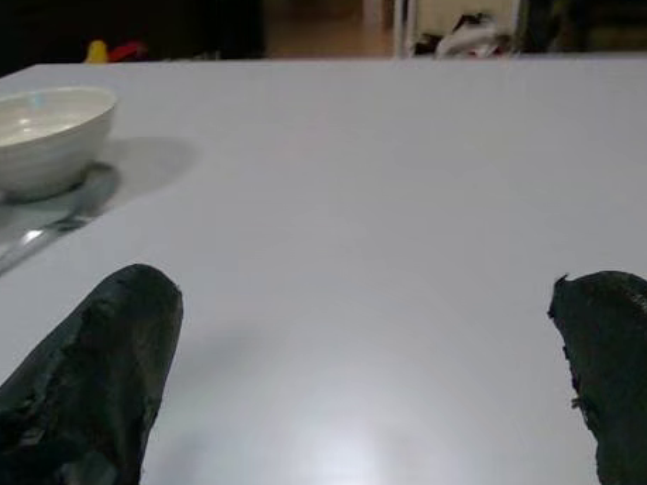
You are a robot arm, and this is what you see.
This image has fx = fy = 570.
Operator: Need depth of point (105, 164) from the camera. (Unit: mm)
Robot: 525
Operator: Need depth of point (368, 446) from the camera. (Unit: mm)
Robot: 235
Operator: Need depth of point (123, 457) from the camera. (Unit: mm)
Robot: 73
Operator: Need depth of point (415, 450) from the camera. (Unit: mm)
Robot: 231
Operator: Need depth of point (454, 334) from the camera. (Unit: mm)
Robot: 288
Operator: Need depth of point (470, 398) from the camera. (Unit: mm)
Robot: 251
